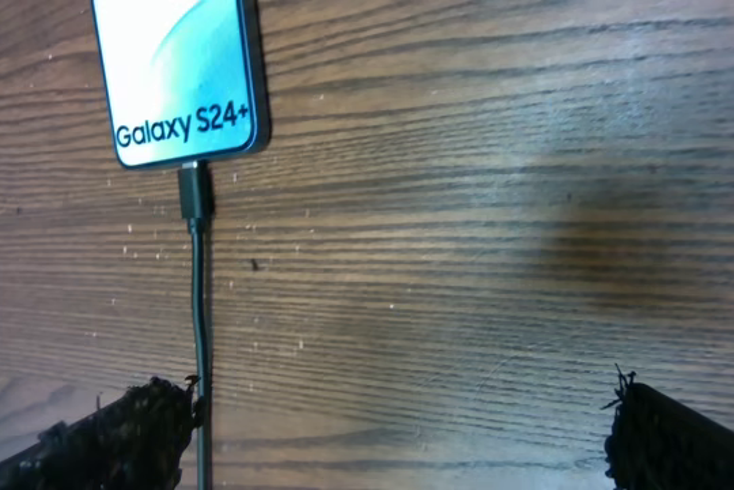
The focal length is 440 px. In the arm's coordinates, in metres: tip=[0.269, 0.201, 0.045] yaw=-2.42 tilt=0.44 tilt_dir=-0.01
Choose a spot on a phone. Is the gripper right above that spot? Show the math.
Phone: pixel (180, 45)
Going straight down, the gripper lands at: (463, 325)
Gap right in the picture ≈ -0.109 m
Gap up in the picture ≈ 0.097 m
Picture right, in the arm's axes = (cos(yaw), sin(yaw)) = (cos(-2.42), sin(-2.42)) = (-0.751, -0.661)
Picture up, in the arm's axes = (-sin(yaw), cos(yaw)) = (0.661, -0.751)
Move = gap right · picture right + gap up · picture up = -0.109 · (-0.751, -0.661) + 0.097 · (0.661, -0.751) = (0.146, -0.001) m
New position = tip + move = (0.269, 0.201) + (0.146, -0.001) = (0.415, 0.200) m
Length of the move = √(0.146² + (-0.001)²) = 0.146 m
Lined up (within 0.02 m)? 0.146 ≥ 0.02, so no
